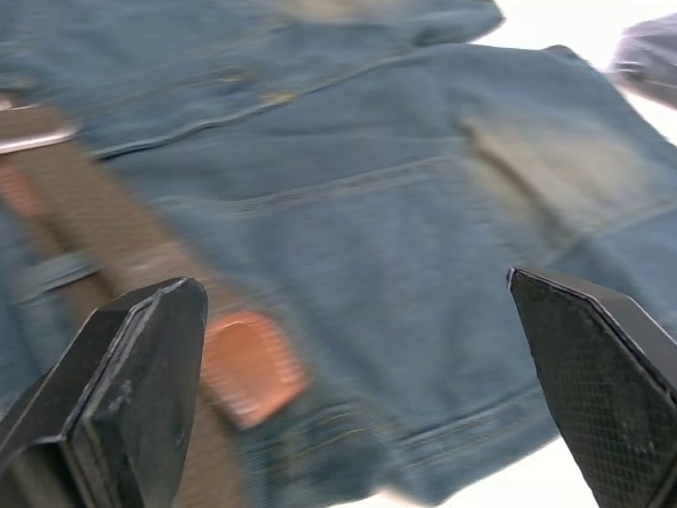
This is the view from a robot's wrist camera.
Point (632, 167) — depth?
32.6 centimeters

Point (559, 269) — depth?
26.0 centimeters

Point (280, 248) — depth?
22.7 centimeters

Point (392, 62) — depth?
35.2 centimeters

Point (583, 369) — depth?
7.6 centimeters

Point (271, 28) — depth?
36.9 centimeters

